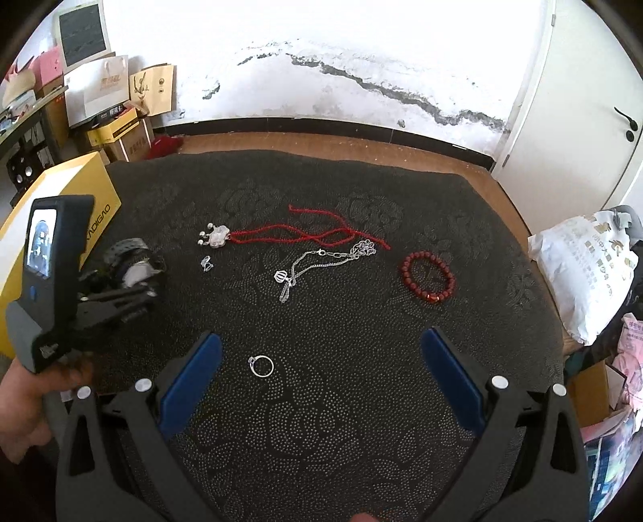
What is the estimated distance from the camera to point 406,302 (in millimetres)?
242

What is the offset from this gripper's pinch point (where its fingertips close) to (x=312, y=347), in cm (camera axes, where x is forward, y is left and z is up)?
(7.8, 1.0, -3.8)

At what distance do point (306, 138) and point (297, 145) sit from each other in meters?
0.107

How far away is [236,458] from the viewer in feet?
0.461

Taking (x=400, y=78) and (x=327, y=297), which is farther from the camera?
(x=400, y=78)

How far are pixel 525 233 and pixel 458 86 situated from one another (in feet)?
3.236

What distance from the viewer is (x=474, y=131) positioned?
126.9cm

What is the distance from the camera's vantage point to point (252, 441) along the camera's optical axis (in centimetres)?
15.3

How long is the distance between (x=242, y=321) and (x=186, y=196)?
0.735 ft

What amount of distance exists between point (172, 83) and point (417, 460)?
6.192 feet

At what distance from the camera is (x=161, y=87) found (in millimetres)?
979

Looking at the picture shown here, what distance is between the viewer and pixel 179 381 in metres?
0.068

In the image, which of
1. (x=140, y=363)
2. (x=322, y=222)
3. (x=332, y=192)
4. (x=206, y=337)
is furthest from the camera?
(x=332, y=192)

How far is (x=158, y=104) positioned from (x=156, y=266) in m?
1.566

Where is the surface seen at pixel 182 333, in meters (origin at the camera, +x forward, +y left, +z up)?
(0.201, 0.134, -0.067)

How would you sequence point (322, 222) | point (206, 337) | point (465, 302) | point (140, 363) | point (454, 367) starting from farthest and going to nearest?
point (322, 222), point (465, 302), point (140, 363), point (206, 337), point (454, 367)

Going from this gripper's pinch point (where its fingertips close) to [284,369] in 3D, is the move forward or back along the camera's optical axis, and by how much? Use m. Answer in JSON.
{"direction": "forward", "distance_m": 0.064}

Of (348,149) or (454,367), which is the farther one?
(348,149)

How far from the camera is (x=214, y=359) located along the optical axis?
0.099 metres

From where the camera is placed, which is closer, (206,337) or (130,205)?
(206,337)

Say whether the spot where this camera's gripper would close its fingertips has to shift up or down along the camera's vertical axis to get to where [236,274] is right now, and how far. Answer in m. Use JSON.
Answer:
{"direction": "up", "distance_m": 0.025}

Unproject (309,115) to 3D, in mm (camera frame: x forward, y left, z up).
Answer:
(1336, 85, 918)

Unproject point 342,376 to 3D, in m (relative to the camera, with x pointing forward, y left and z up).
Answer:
(0.193, -0.016, -0.097)

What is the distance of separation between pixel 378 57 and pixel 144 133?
1480 millimetres

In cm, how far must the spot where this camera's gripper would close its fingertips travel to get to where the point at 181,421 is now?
8.6

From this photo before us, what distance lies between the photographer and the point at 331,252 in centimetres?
27.4

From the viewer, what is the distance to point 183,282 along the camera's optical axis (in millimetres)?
233
